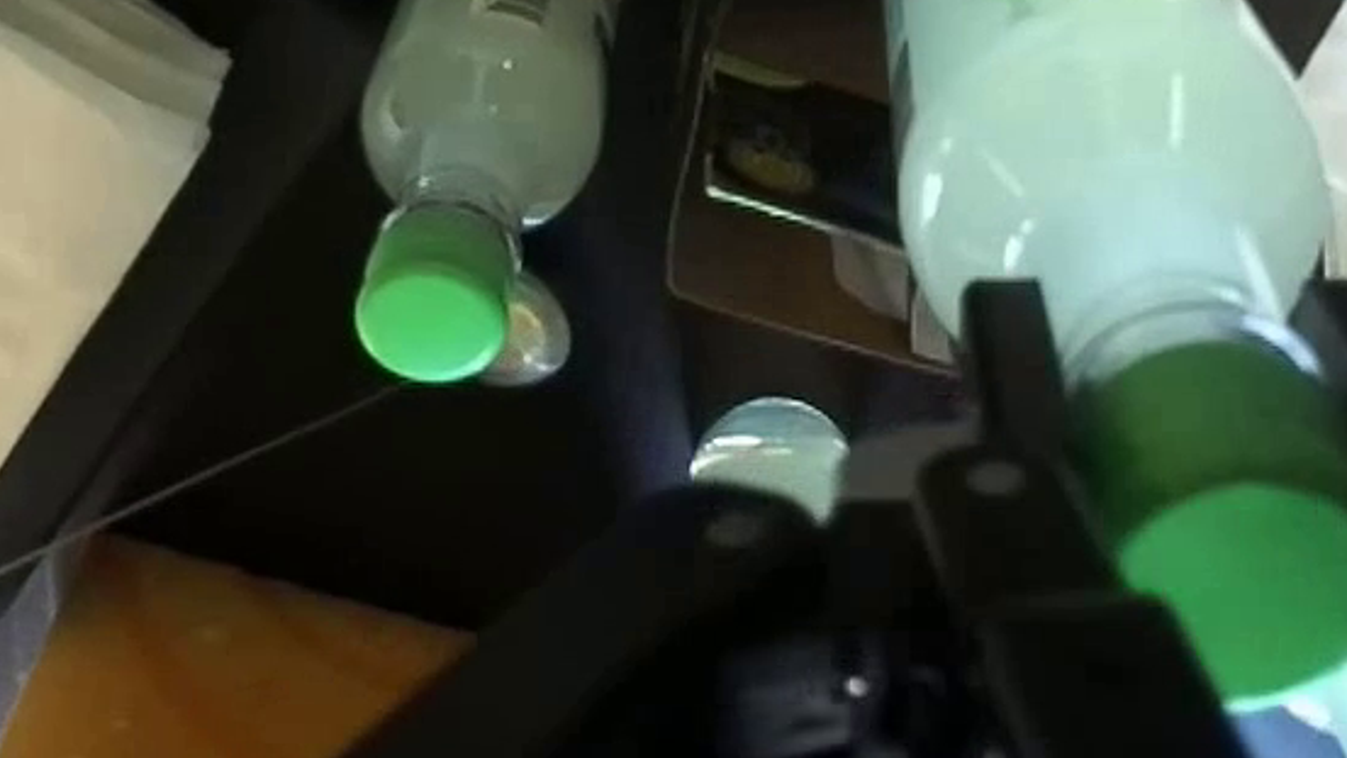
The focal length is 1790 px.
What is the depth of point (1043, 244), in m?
0.188
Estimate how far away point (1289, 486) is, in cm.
14.0
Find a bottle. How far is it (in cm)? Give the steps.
Location: (498, 40)
Endpoints: (369, 88), (593, 163)
Size in the image = √((593 - 369)² + (163 - 88)²) = 236 px
Physical size ≈ 4.7 cm
Depth = focal length · physical size / size in the image = 1790 · 4.7 / 236 = 35.6 cm
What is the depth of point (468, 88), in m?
0.351
